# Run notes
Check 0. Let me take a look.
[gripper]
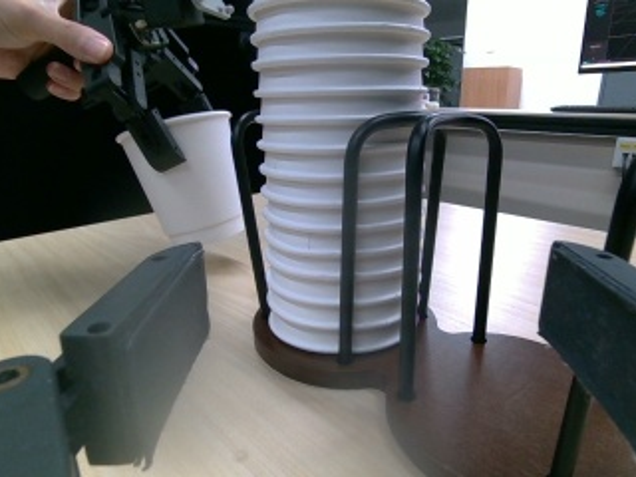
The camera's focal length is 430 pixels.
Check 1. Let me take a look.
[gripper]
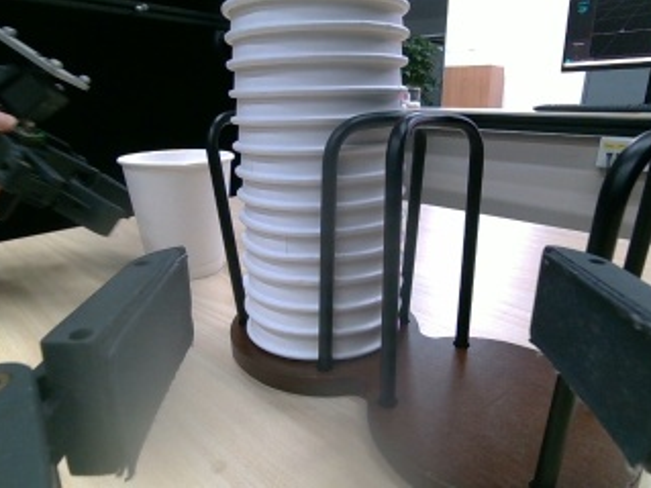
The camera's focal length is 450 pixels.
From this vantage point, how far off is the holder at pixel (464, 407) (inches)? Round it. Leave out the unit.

7

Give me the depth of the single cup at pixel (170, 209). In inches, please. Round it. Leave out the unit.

13

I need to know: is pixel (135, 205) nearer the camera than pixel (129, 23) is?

yes

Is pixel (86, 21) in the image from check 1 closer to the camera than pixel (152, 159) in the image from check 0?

no

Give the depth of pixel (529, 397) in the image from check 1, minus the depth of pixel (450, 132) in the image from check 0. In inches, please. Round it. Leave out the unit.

-56

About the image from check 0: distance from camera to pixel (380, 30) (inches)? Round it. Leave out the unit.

7

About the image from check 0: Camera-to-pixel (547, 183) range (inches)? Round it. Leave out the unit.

55

